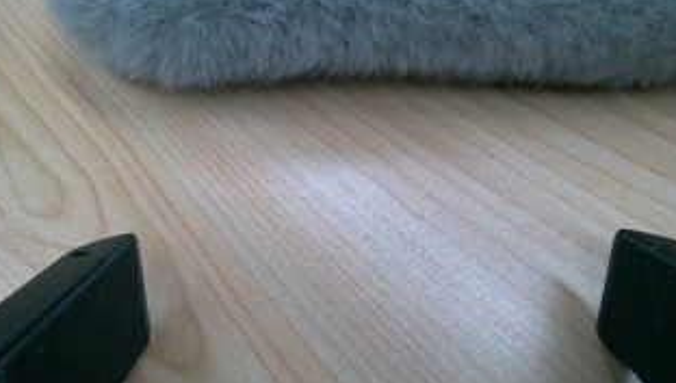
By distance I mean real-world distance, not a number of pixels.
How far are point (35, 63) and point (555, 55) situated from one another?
13.9 centimetres

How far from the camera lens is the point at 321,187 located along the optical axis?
11.3cm

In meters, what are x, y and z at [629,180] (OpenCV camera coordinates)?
(0.070, -0.003, 0.115)

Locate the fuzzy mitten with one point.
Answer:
[410, 14]

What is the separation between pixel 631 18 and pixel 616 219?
4.7 centimetres

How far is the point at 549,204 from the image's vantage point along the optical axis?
0.111 metres

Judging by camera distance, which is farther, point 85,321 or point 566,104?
point 566,104

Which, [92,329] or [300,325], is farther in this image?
[300,325]

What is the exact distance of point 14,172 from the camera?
113 millimetres

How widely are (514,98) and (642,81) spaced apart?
0.111ft

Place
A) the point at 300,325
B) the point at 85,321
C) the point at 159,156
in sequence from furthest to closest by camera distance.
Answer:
the point at 159,156, the point at 300,325, the point at 85,321

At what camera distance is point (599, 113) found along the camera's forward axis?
12.5 centimetres

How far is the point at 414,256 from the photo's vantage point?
0.343ft

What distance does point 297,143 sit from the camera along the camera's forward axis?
0.119 m

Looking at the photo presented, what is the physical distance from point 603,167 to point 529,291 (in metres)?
0.040

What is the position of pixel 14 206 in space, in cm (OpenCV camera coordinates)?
(-7.6, 0.4, 10.8)

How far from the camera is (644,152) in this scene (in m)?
0.119

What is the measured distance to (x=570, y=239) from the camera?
0.351 feet
